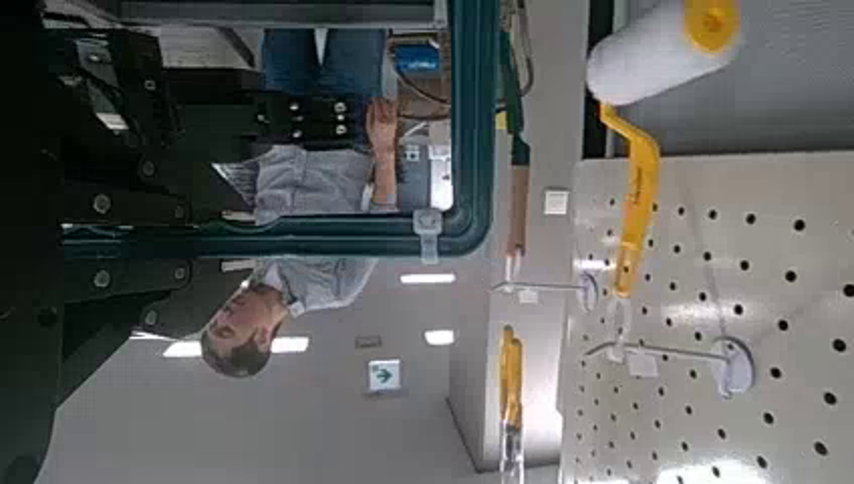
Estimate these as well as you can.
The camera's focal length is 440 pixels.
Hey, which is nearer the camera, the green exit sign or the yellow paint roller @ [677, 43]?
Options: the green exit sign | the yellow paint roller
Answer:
the yellow paint roller
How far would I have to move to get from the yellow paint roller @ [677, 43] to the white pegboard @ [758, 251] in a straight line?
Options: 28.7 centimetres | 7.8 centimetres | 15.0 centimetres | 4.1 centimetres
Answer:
15.0 centimetres
